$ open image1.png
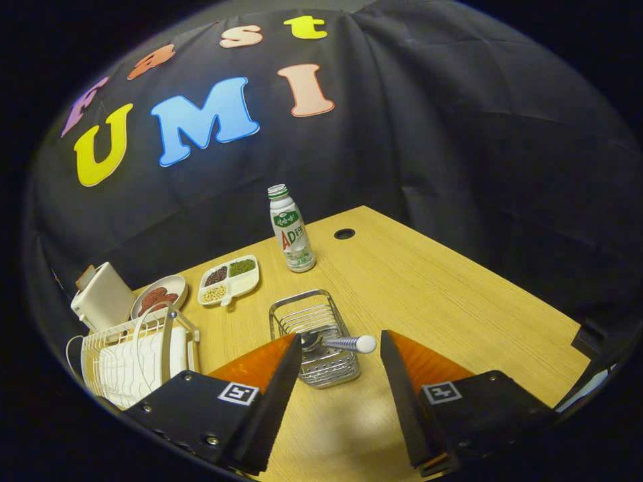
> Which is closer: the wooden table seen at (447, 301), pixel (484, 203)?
The wooden table seen at (447, 301) is nearer.
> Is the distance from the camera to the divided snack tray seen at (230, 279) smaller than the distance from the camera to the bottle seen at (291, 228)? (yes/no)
no
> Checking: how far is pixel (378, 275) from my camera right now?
That's 358 mm.
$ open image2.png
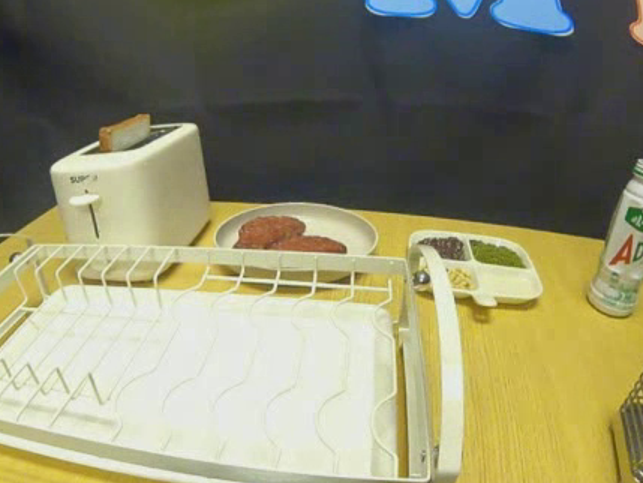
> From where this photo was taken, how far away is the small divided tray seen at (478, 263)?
About 559 mm from the camera.
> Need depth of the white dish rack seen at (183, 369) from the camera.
Looks like 375 mm.
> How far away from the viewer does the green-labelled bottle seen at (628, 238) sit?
Approximately 443 mm.
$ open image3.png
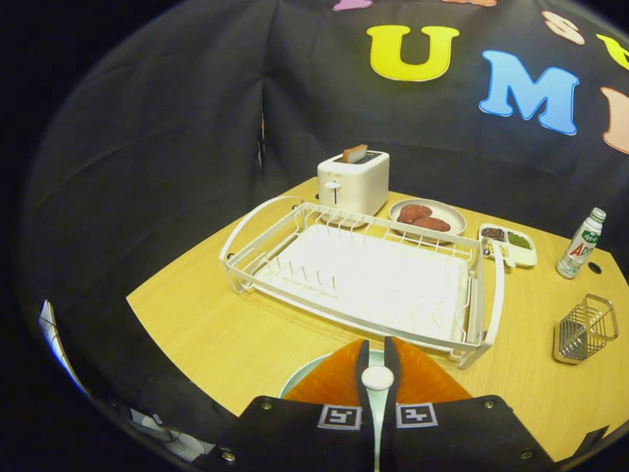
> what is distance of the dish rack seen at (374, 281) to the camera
404 mm from the camera.
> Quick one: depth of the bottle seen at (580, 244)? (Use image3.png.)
I'd say 266 mm.
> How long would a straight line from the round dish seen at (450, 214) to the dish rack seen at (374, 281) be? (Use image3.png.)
roughly 356 mm
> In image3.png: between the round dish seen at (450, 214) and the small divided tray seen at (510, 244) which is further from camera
Probably the round dish.
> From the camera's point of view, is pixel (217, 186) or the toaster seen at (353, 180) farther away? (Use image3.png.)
It's pixel (217, 186).
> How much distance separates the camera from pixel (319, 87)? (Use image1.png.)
The depth is 647 mm.
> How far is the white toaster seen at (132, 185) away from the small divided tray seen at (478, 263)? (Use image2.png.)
Best guess: 397 mm.
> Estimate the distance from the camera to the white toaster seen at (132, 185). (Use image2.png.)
About 485 mm from the camera.
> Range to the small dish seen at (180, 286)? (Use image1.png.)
The small dish seen at (180, 286) sits about 469 mm away.
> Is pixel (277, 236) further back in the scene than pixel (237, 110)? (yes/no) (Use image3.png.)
no
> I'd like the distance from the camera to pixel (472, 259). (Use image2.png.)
Its depth is about 567 mm.
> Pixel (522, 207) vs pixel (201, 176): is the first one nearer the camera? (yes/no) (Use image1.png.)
yes
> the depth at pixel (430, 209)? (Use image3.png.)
630 mm, roughly.
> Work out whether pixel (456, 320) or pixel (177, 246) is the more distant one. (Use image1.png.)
pixel (177, 246)
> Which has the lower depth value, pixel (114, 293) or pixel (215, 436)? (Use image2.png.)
That's pixel (215, 436).
